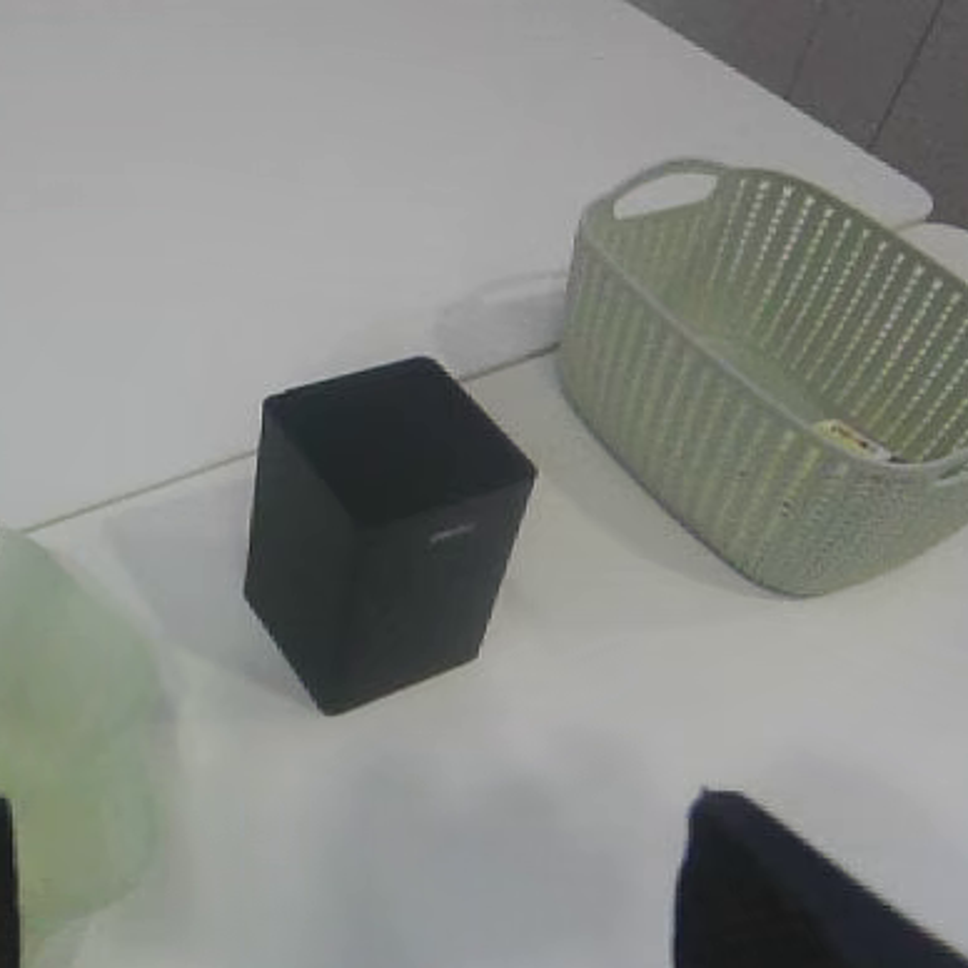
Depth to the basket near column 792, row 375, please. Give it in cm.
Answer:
65.4 cm
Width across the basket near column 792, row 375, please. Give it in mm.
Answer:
220 mm
